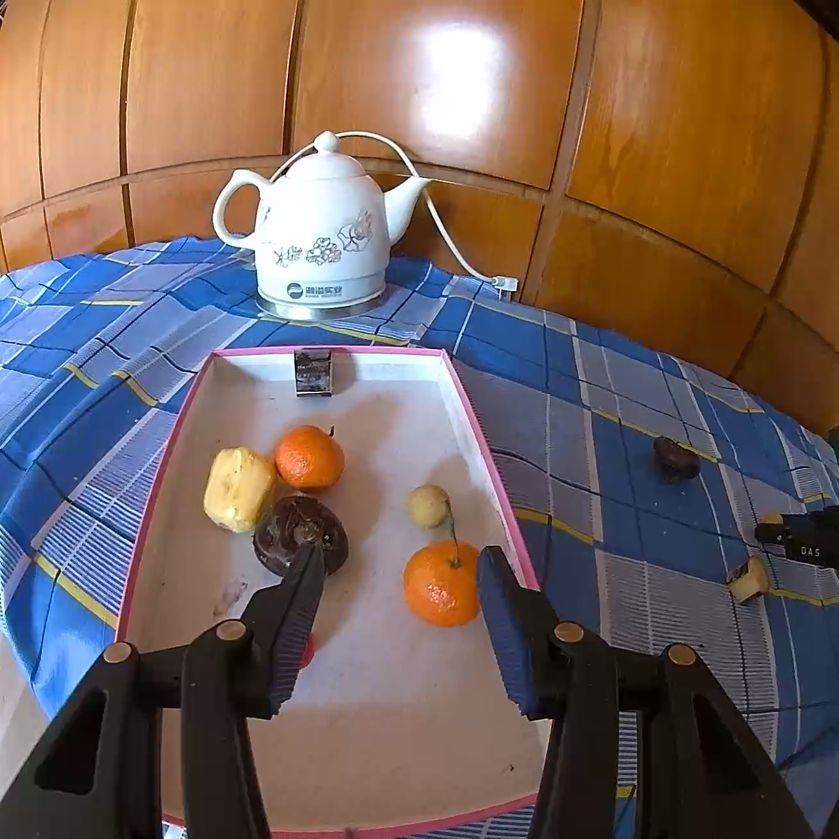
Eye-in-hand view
Operator: In terms of actual size, which is smaller: the small tan fruit near column 427, row 502 or the yellow peeled fruit near column 241, row 482?
1: the small tan fruit 2: the yellow peeled fruit
Robot: 1
Operator: To get the small tan fruit near column 427, row 502 to the tray near column 399, row 732, which way does it have to go in the frame: down or up?
1: up 2: down
Robot: 2
Operator: In comparison with the small tan fruit near column 427, row 502, is the yellow peeled fruit near column 241, row 482 positioned left or right in the photo?
1: left 2: right
Robot: 1
Operator: Which side of the image would the yellow peeled fruit near column 241, row 482 move toward on its way to the tray near column 399, row 732, the left or the right?
1: right 2: left
Robot: 1
Operator: Does moving the small tan fruit near column 427, row 502 to where the white kettle is mean moving it farther from the camera or closer to the camera?
1: farther 2: closer
Robot: 1
Operator: Does sliding the white kettle across to the yellow peeled fruit near column 241, row 482 bring it closer to the camera or take it farther from the camera?
1: closer 2: farther
Robot: 1
Operator: Which direction on screen, down or up, brings the yellow peeled fruit near column 241, row 482 to the tray near column 399, row 732?
1: up 2: down
Robot: 2
Operator: Would carrying the small tan fruit near column 427, row 502 to the tray near column 399, row 732 move it farther from the camera or closer to the camera?
1: closer 2: farther
Robot: 1
